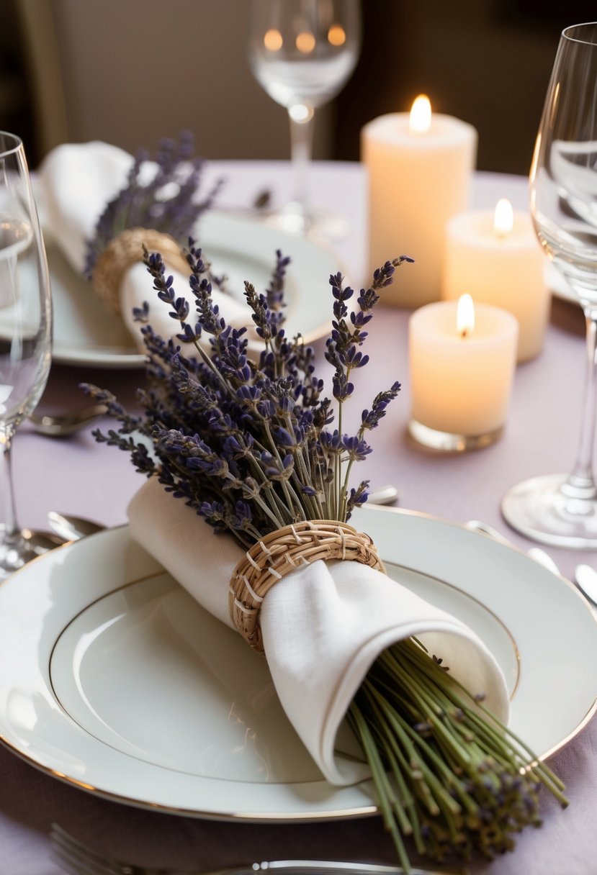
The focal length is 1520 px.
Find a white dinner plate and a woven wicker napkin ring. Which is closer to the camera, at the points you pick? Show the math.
White dinner plate: pixel (226, 258), depth ≈ 109.1 cm
Woven wicker napkin ring: pixel (288, 560), depth ≈ 63.0 cm
Compare the depths: 63.0 < 109.1
Closer: woven wicker napkin ring
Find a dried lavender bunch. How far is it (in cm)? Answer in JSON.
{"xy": [250, 409], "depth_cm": 65.3}
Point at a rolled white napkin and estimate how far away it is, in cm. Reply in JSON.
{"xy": [314, 623], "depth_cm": 60.8}
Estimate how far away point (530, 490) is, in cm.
82.3
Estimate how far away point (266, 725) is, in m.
0.63
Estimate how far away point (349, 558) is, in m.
0.64
